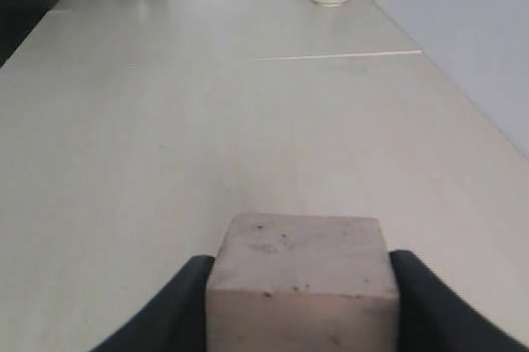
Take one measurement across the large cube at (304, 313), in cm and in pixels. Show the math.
True size ≈ 3.8 cm
Edges: (206, 313), (397, 313)
Apparent size = 397 − 206 = 191 px
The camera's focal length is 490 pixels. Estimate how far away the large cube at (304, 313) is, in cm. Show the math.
Depth = focal length × true size / apparent size = 490 × 3.8 / 191 = 9.7 cm
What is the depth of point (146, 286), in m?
0.425
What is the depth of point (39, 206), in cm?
51.0
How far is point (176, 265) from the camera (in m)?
0.446
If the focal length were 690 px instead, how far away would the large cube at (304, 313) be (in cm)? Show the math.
Depth = focal length × true size / apparent size = 690 × 3.8 / 191 = 13.7 cm
